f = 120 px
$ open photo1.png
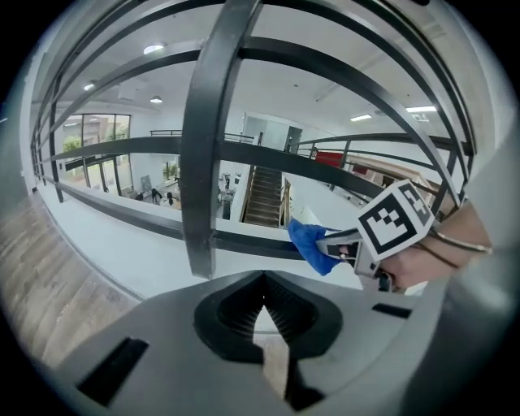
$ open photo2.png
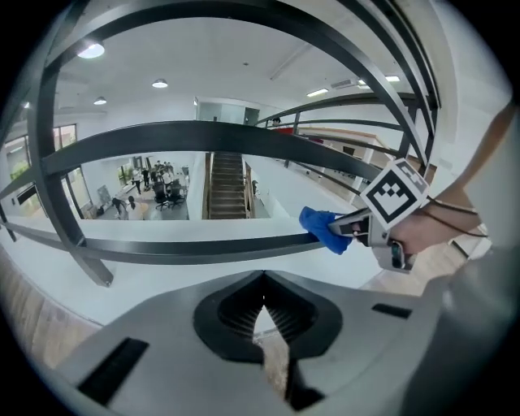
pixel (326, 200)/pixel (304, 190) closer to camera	Pixel (326, 200).
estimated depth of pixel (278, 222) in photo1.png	435 centimeters.
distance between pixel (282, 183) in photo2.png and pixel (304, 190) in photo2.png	51 centimeters.
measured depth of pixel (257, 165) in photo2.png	304 centimeters.
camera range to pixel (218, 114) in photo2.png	572 centimeters.
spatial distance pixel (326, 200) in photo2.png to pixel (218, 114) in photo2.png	765 centimeters.
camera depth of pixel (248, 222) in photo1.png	417 centimeters.
